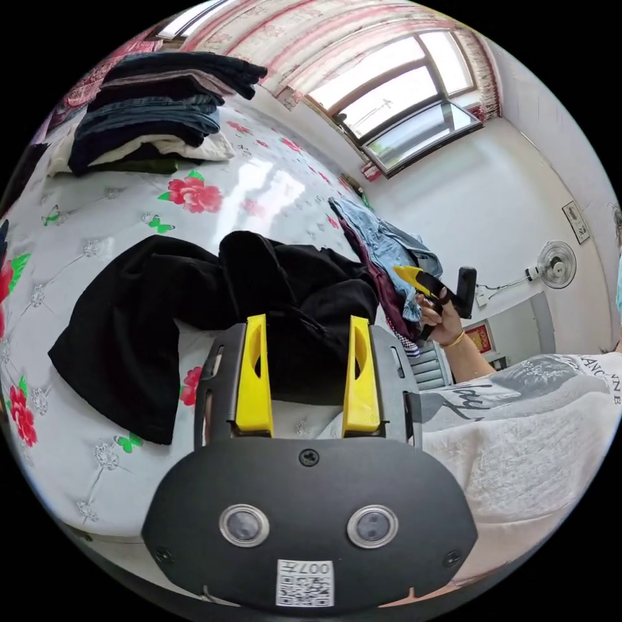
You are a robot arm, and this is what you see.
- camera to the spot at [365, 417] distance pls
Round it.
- 0.06 metres.
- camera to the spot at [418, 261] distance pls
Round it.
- 0.97 metres.
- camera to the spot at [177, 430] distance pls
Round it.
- 0.16 metres.
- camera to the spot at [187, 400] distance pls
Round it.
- 0.19 metres.
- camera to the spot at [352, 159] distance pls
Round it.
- 1.65 metres.
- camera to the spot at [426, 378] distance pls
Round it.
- 1.74 metres.
